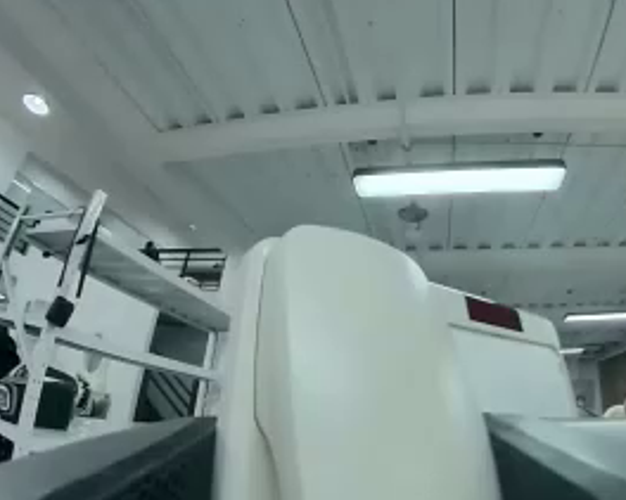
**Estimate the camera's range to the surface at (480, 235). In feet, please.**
9.9

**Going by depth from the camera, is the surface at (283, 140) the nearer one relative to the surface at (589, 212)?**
yep

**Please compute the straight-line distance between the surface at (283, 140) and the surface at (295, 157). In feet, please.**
1.5

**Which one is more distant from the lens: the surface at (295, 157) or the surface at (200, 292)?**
surface at (295, 157)

